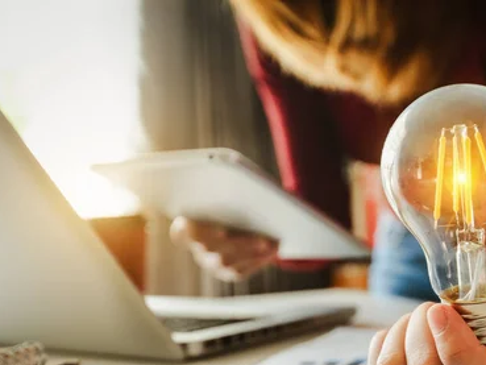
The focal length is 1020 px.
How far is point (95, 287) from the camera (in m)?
0.516
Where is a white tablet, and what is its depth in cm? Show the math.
Location: (233, 199)
Endpoints: (96, 165), (368, 249)
Size in pixels = √((368 − 96)² + (249 − 165)²) = 285 px
True size ≈ 21.1 cm
Depth = focal length × true size ÷ size in pixels = 1020 × 21.1 ÷ 285 = 75.5 cm
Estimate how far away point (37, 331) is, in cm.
57.7
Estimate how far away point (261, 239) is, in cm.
88.9
